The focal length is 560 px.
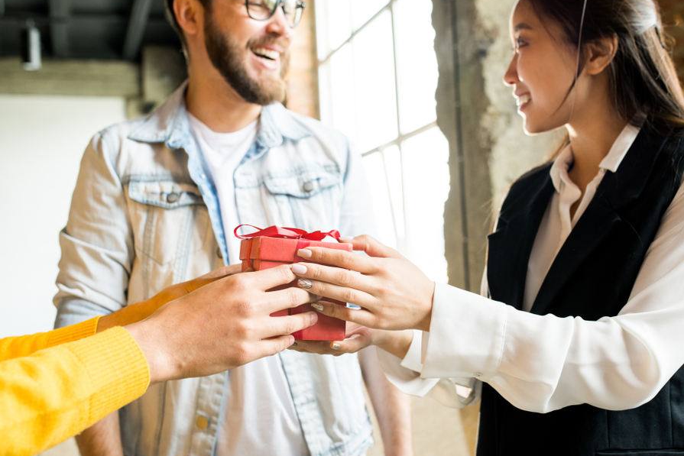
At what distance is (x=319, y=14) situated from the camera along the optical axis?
2250mm

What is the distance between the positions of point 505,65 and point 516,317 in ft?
3.28

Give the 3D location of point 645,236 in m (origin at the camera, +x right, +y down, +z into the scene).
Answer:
(0.46, 0.01, 0.86)

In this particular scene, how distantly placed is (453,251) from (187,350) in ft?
3.57

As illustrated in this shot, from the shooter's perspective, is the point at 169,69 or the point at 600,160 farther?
the point at 169,69

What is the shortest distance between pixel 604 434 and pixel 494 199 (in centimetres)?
74

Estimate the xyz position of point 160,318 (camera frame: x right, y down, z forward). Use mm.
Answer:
(-223, 111, 685)

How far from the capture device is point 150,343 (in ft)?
2.14

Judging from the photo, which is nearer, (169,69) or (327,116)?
(327,116)

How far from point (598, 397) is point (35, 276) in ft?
25.3

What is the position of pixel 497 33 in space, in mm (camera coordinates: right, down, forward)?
(425, -532, 1548)

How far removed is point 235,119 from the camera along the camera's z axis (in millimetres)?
1277

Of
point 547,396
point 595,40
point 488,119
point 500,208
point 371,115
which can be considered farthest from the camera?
point 371,115

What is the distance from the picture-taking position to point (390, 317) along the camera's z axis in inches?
31.3

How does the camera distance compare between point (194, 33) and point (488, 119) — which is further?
point (488, 119)

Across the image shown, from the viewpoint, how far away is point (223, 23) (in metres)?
1.27

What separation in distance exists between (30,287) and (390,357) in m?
7.25

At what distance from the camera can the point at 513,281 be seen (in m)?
1.04

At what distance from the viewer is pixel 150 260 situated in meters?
1.13

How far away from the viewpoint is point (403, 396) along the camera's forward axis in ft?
3.96

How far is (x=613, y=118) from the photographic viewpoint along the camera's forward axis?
3.37ft

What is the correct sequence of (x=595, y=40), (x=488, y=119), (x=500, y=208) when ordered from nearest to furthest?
(x=595, y=40)
(x=500, y=208)
(x=488, y=119)

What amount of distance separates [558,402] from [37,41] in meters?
6.51
